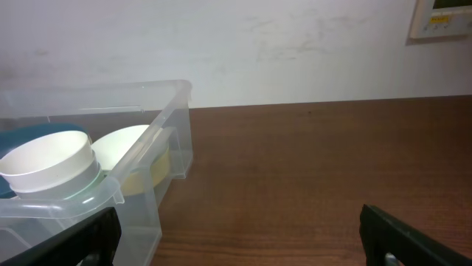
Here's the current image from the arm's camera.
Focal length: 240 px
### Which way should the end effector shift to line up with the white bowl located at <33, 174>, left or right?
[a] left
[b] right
a

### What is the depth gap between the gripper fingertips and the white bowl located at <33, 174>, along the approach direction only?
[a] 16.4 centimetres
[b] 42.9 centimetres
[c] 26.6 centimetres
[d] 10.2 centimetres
d

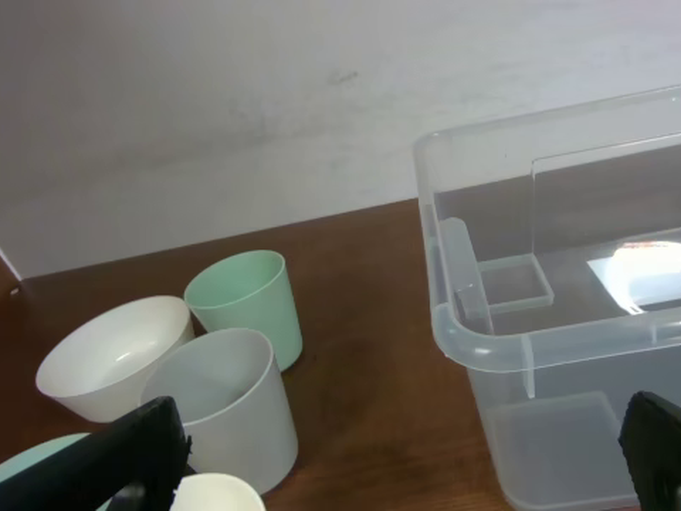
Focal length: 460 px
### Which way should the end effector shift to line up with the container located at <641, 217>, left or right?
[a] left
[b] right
b

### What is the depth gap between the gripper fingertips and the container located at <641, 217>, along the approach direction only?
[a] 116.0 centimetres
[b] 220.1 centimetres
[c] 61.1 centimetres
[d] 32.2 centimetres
d

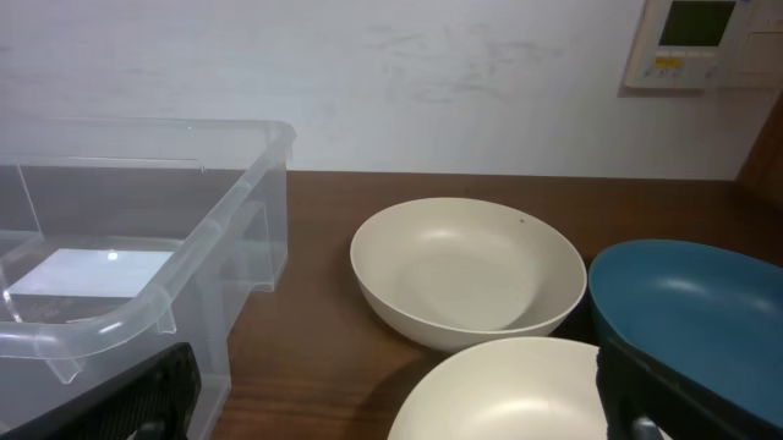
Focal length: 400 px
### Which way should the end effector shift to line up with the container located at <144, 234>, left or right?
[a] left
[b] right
a

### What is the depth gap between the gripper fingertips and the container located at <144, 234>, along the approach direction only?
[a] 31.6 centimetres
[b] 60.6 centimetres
a

